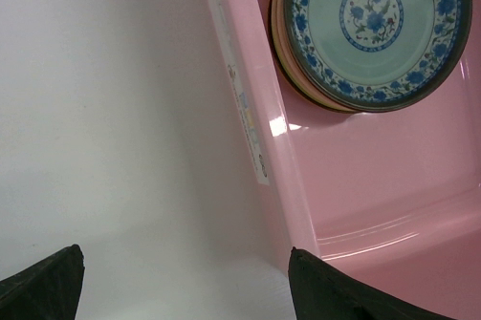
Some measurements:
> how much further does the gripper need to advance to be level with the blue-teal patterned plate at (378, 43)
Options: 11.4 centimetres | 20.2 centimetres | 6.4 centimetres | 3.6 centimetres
20.2 centimetres
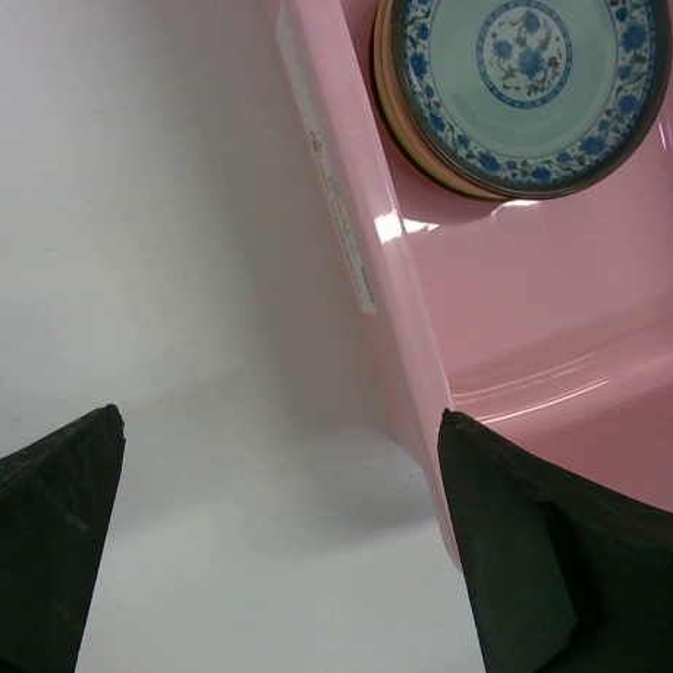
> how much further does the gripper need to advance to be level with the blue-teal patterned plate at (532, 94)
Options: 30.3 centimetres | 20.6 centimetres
20.6 centimetres
